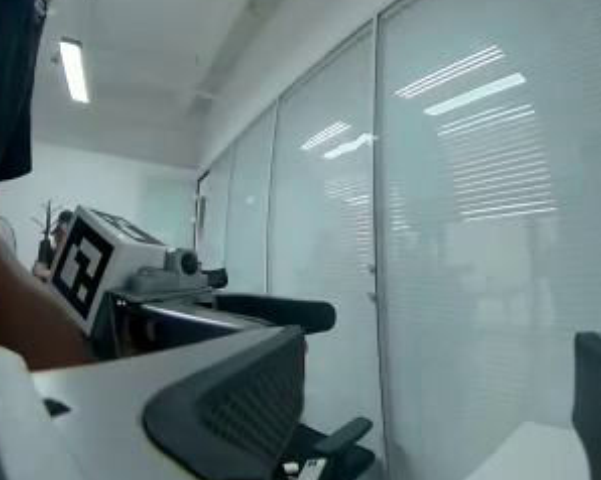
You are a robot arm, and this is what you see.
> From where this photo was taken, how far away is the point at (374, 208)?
Roughly 44 in
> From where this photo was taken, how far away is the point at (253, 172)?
Roughly 94 in
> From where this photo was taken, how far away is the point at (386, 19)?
Roughly 44 in
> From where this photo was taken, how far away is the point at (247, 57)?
Roughly 119 in
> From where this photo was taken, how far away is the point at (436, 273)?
Roughly 35 in
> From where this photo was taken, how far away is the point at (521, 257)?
Roughly 25 in
